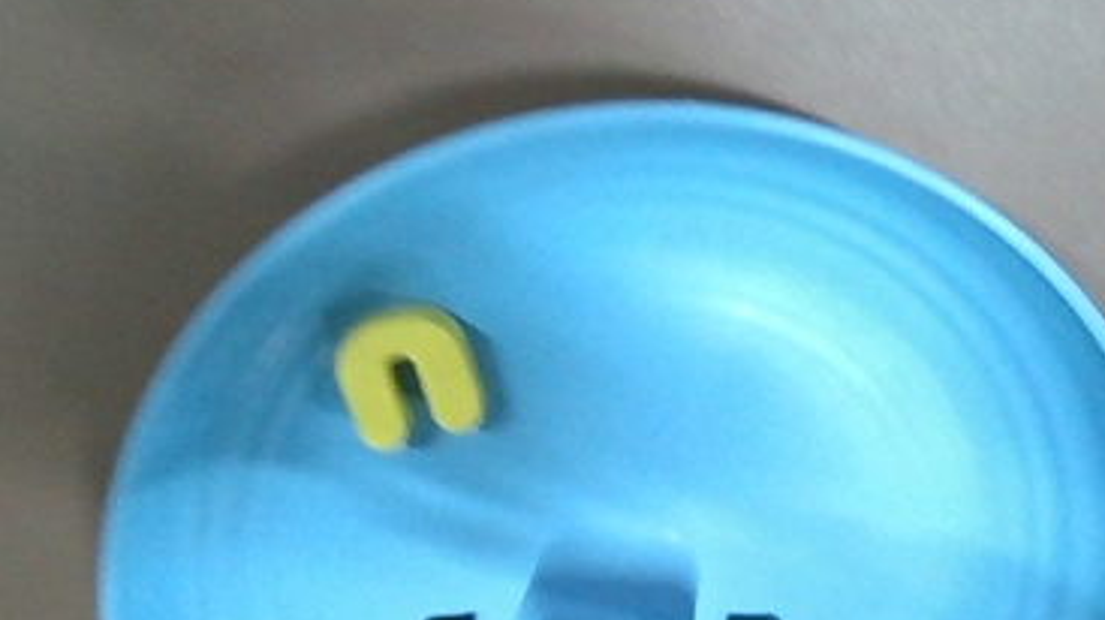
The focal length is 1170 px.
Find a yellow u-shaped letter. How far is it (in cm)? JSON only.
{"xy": [420, 335], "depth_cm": 20.9}
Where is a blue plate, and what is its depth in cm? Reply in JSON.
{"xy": [796, 386], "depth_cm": 22.3}
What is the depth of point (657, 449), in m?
0.225
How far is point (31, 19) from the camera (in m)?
0.200
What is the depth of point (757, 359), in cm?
22.1
